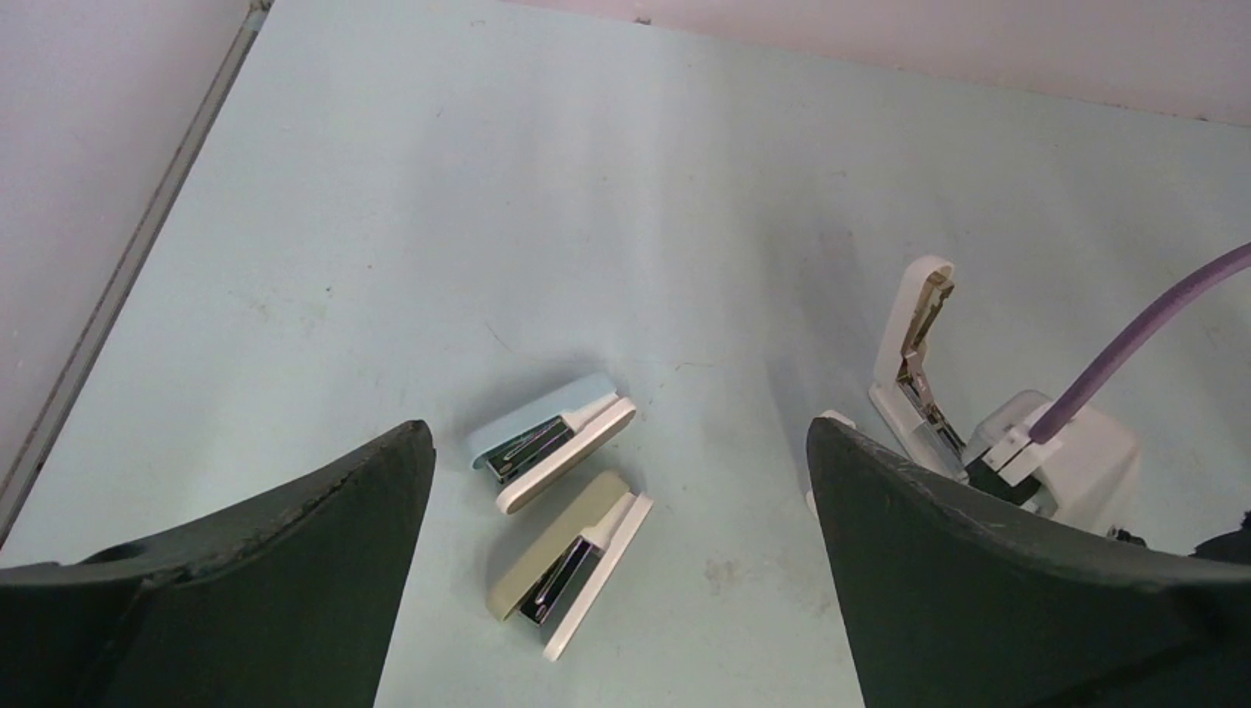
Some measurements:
What distance separates the stapler at pixel column 558, row 428 from the camera?
approx. 38.8 centimeters
the stapler at pixel column 558, row 428, width
approx. 4.7 centimeters
What size is the stapler at pixel column 558, row 428 along its longest edge?
approx. 9.3 centimeters
